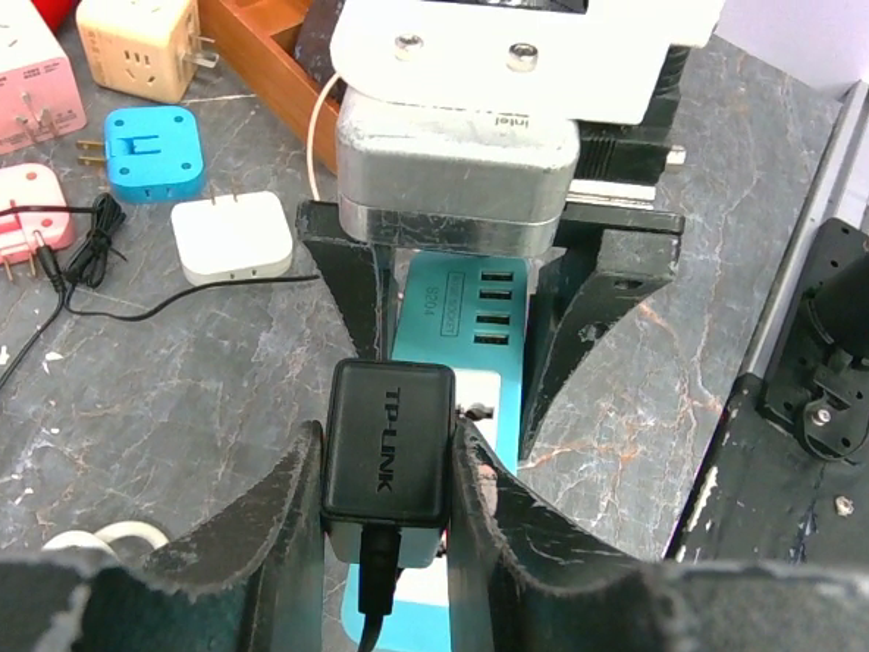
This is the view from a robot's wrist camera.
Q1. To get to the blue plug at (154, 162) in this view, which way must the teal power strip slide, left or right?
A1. left

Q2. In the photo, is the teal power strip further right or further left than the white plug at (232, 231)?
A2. right

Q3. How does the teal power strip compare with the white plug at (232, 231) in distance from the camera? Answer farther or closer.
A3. closer

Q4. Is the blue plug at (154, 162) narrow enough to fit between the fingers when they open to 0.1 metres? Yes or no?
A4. yes

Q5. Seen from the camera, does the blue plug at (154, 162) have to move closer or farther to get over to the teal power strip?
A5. closer

